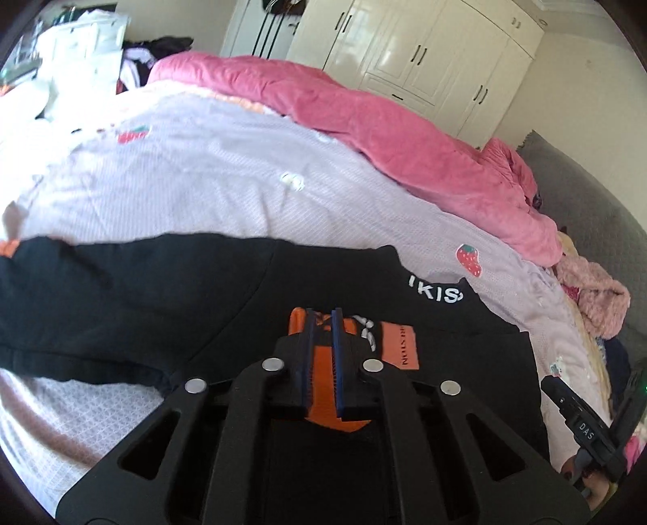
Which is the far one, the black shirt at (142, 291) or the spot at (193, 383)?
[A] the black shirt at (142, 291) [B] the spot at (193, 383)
[A]
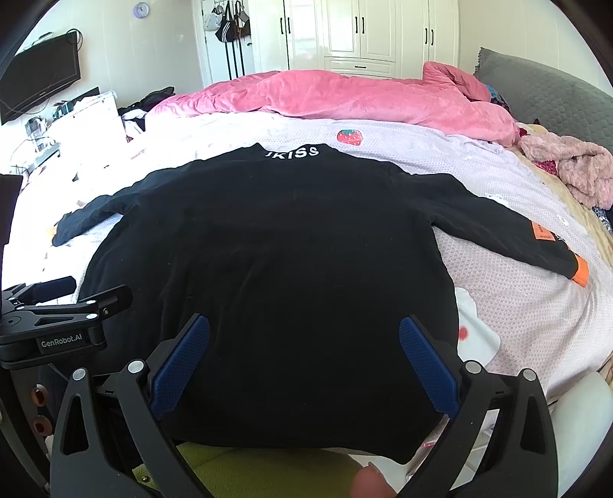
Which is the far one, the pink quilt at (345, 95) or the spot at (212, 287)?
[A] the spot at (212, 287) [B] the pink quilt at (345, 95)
[B]
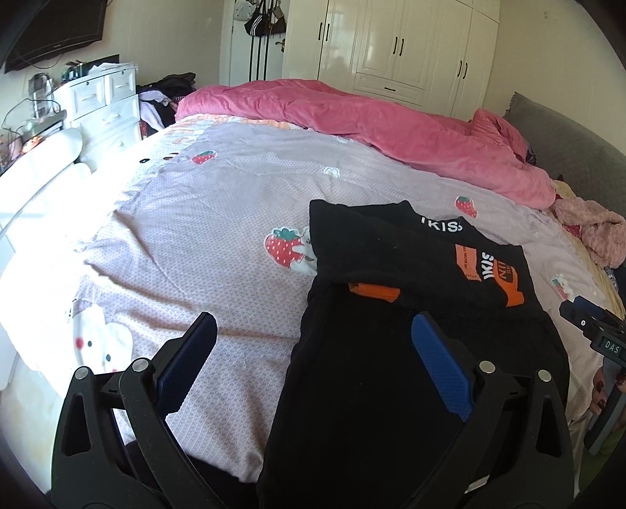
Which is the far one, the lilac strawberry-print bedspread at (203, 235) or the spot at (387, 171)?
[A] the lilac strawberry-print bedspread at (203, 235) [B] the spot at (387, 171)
[B]
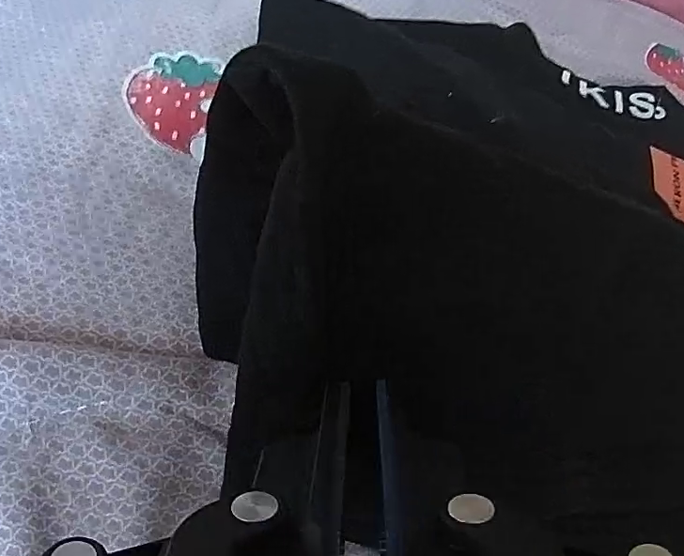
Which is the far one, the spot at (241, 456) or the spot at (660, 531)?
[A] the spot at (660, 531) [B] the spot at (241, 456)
[A]
